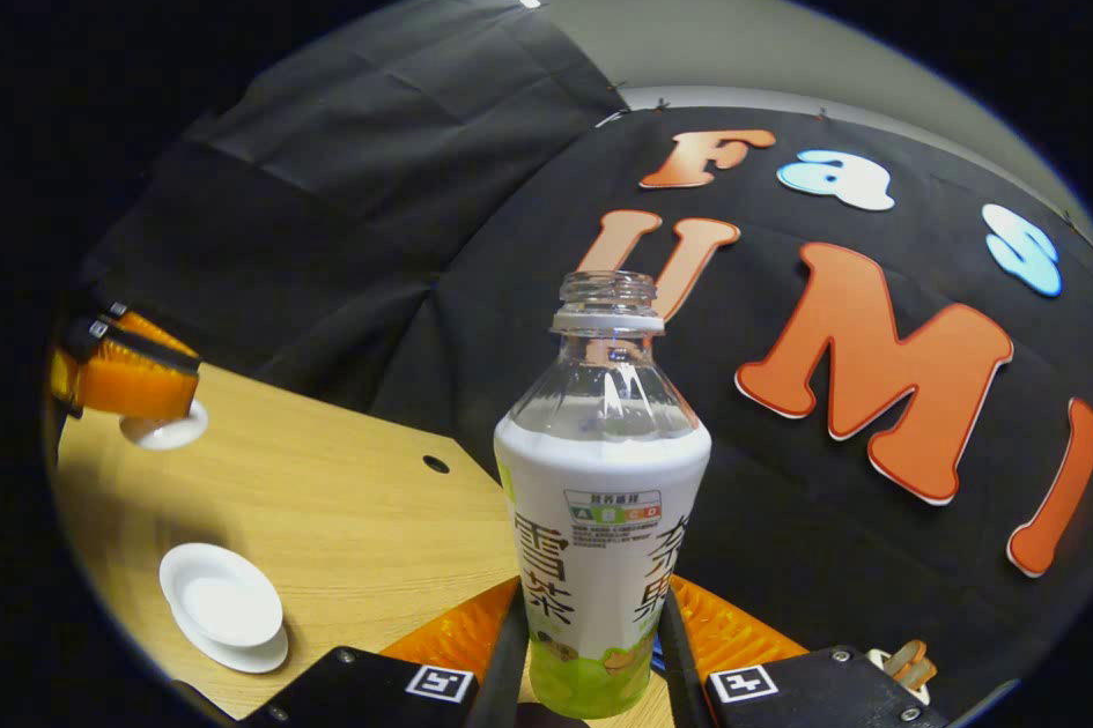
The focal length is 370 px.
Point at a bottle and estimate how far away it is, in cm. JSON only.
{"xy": [600, 435], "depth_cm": 7.9}
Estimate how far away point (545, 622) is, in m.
0.102
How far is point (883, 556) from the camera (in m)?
0.356
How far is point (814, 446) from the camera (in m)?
0.421
